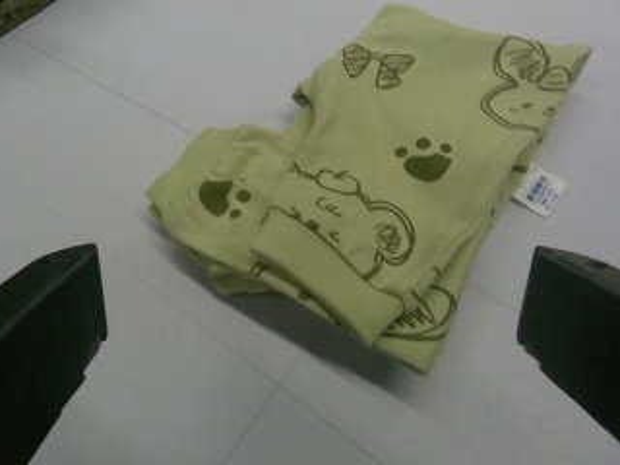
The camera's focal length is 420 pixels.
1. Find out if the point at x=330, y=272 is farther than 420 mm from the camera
nope
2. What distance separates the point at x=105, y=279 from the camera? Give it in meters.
0.214 m
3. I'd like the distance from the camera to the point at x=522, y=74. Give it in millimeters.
254 mm
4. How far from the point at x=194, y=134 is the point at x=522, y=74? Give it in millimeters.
198 mm
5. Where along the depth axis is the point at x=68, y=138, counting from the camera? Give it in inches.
10.4 in
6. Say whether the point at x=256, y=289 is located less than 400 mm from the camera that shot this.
yep
